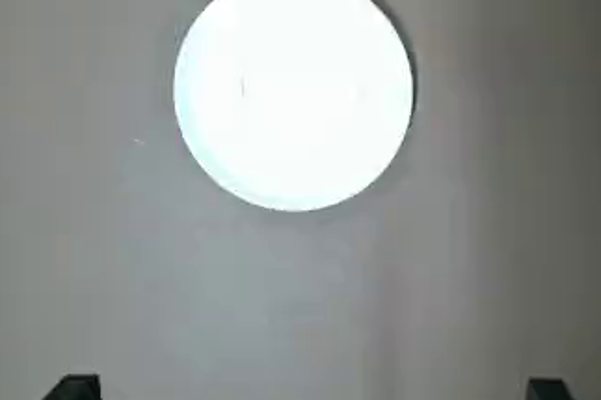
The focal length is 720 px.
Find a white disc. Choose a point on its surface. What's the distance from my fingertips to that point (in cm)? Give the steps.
Where the fingertips would meet: at (318, 389), depth ~ 15.6 cm
White disc: at (294, 88), depth ~ 57.0 cm
Forward = object depth - fingertip depth = 57.0 - 15.6 = 41.4 cm
Right of the fingertips ~ -4.0 cm
Down from the fingertips ~ -10.4 cm
Total distance = sqrt(forward**2 + right**2 + down**2) = sqrt(41.4**2 + (-4.0)**2 + (-10.4)**2) = 42.9 cm
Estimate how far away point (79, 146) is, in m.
0.588
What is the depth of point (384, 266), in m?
0.594
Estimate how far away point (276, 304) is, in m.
0.602
